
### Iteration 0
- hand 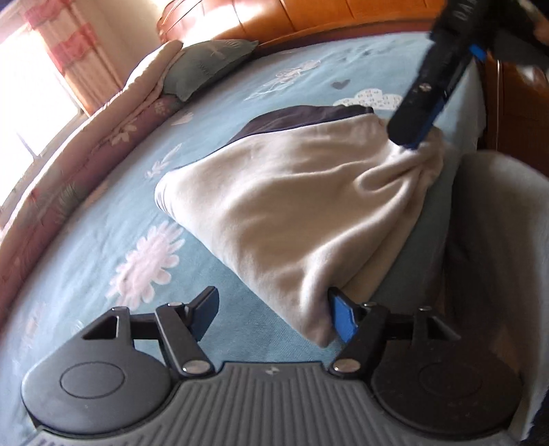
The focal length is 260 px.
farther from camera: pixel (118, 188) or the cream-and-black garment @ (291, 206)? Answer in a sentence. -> Measured from the camera, the farther of pixel (118, 188) and the cream-and-black garment @ (291, 206) is pixel (118, 188).

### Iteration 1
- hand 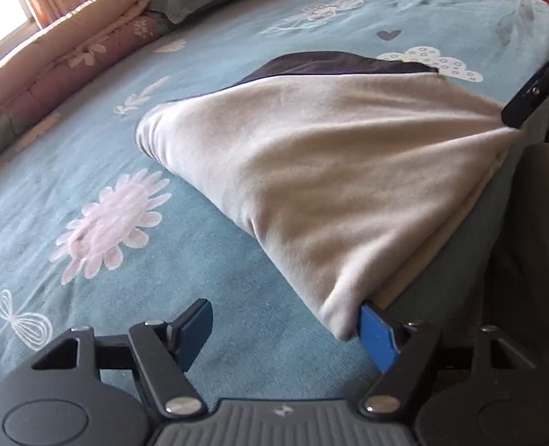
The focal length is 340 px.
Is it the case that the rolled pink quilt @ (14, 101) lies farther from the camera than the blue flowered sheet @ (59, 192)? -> yes
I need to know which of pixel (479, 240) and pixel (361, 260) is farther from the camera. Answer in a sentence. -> For pixel (479, 240) versus pixel (361, 260), the deeper object is pixel (479, 240).
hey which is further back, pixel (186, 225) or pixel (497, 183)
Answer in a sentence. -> Of pixel (186, 225) and pixel (497, 183), the camera is farther from pixel (186, 225).
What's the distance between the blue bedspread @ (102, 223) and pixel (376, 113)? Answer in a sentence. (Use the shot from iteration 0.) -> The blue bedspread @ (102, 223) and pixel (376, 113) sit about 585 mm from each other.
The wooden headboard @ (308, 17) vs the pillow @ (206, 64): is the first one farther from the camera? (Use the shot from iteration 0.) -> no
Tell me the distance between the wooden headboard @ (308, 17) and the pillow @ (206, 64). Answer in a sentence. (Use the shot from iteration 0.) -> The estimated distance from the pillow @ (206, 64) to the wooden headboard @ (308, 17) is 445 mm.
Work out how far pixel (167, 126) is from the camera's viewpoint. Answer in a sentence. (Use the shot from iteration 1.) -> From where the picture was taken, pixel (167, 126) is about 268 mm away.
